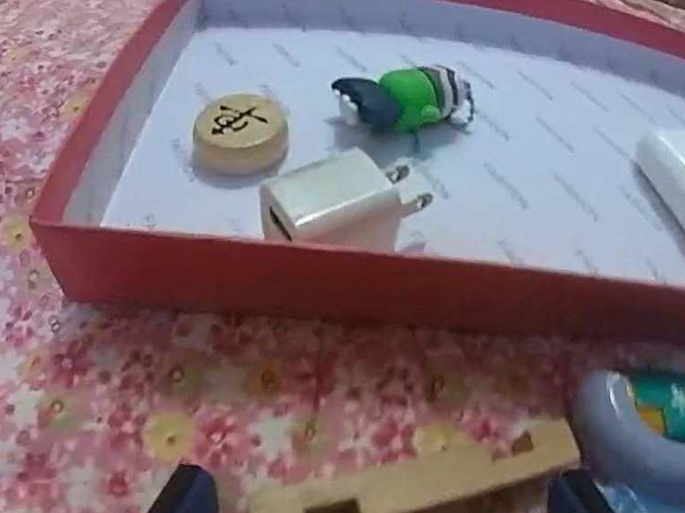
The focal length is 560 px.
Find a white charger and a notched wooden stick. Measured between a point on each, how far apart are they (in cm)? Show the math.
White charger: at (335, 207), depth ≈ 12.9 cm
Notched wooden stick: at (416, 495), depth ≈ 11.4 cm
Gap in the image plane ≈ 6.7 cm
Depth gap = 12.9 - 11.4 = 1.5 cm
Distance = sqrt(gap in the image plane^2 + depth gap^2) = sqrt(6.7^2 + 1.5^2) = 6.9 cm
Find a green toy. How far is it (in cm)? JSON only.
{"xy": [412, 97], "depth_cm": 17.0}
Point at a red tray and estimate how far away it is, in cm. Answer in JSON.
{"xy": [457, 291], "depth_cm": 12.7}
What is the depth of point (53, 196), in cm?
12.0
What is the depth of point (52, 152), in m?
0.164
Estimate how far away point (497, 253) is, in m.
0.161
